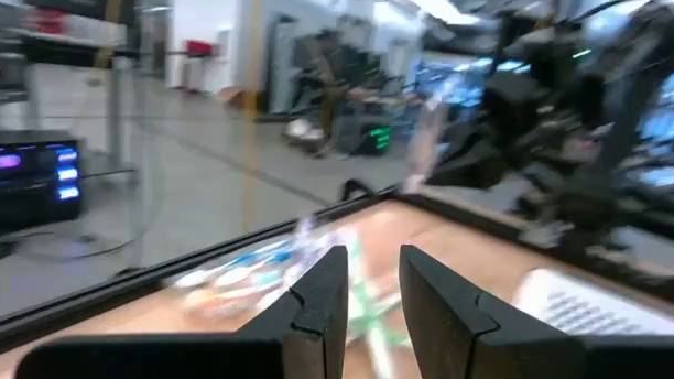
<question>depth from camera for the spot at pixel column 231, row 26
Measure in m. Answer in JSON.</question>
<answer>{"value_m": 6.05}</answer>
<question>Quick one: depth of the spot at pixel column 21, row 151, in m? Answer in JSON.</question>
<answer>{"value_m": 1.80}</answer>
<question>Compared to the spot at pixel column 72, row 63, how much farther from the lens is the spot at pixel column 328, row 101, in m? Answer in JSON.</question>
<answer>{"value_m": 2.55}</answer>
